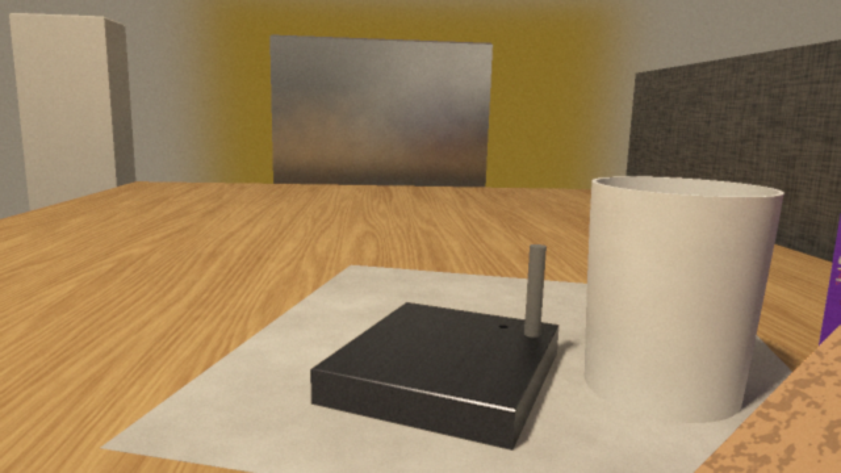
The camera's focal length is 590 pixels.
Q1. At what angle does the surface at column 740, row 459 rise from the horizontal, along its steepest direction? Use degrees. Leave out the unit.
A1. 34

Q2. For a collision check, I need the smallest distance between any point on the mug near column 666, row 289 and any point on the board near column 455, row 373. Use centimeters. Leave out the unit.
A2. 2

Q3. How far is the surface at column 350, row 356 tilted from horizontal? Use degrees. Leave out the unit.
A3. 0

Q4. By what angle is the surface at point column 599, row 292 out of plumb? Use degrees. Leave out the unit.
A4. 3

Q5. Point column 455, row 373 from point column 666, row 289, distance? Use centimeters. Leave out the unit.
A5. 11

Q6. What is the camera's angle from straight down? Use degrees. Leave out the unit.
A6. 79

